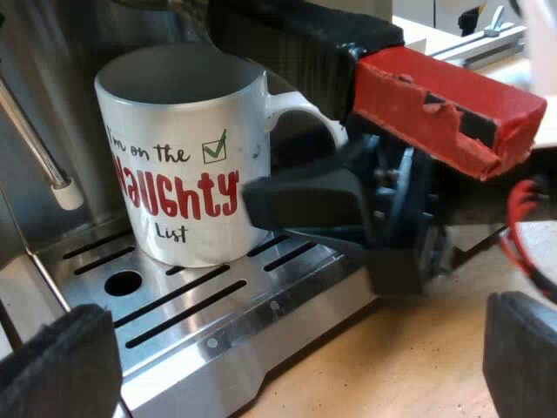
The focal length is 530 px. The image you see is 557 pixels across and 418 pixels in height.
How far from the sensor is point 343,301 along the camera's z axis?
0.292 meters

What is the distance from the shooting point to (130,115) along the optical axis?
235 millimetres

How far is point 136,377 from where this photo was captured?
233 mm

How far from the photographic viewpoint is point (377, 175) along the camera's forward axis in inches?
8.64

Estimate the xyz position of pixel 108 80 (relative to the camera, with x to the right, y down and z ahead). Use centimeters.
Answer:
(-8.4, -6.7, 25.2)

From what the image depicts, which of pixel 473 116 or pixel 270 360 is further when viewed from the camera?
pixel 270 360

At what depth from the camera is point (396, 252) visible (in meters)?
0.191

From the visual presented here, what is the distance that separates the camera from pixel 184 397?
23.9 centimetres

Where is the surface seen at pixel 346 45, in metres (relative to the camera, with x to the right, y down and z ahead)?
(0.017, -0.049, 0.147)

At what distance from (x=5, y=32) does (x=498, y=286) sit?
31.3 centimetres

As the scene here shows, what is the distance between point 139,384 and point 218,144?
11.2 centimetres

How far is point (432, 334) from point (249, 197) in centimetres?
14.6

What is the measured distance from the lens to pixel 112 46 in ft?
0.898

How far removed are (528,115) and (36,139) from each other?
9.10 inches

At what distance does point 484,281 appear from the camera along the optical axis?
350 millimetres

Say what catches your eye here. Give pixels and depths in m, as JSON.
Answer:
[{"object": "steel drip tray", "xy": [218, 340], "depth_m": 0.249}, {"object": "white mug", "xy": [187, 165], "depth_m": 0.245}]

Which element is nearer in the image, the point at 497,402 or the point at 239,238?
the point at 497,402

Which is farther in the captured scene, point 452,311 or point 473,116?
point 452,311
